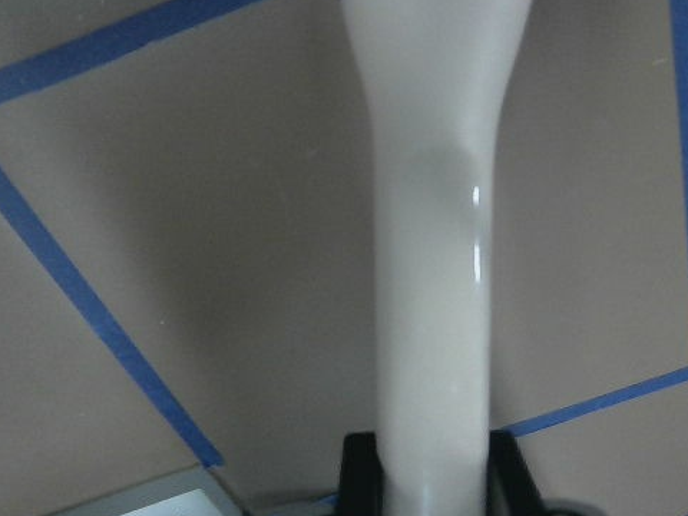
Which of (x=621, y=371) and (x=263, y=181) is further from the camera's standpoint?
(x=621, y=371)

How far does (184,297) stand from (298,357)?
0.056 metres

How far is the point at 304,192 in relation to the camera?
24.0 centimetres

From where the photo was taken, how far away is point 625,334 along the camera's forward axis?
300 mm

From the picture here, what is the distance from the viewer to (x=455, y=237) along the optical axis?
0.368ft

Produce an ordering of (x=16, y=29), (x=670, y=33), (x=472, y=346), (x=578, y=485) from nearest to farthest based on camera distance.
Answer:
1. (x=472, y=346)
2. (x=16, y=29)
3. (x=670, y=33)
4. (x=578, y=485)

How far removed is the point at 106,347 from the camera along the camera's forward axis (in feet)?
0.890

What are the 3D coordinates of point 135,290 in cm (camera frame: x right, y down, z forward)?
(-7.9, 1.2, 25.7)

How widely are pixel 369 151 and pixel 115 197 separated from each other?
8.9 cm

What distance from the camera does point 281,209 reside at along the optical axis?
0.798 ft

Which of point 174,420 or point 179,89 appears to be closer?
point 179,89

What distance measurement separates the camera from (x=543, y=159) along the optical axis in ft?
0.797

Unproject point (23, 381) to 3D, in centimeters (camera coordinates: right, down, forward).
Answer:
(-12.9, 5.0, 27.7)

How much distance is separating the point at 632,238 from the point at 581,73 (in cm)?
8.1

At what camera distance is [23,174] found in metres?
0.225

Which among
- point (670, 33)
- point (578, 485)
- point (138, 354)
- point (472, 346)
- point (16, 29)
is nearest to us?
point (472, 346)

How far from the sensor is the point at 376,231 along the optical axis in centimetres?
12.0

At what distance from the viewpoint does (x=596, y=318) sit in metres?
0.293

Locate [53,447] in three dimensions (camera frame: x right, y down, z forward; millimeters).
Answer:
(-126, 82, 300)

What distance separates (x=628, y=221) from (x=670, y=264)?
0.034 m

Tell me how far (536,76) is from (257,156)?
101mm

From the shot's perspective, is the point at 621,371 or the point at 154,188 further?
the point at 621,371

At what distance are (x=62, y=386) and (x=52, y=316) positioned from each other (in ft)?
0.122
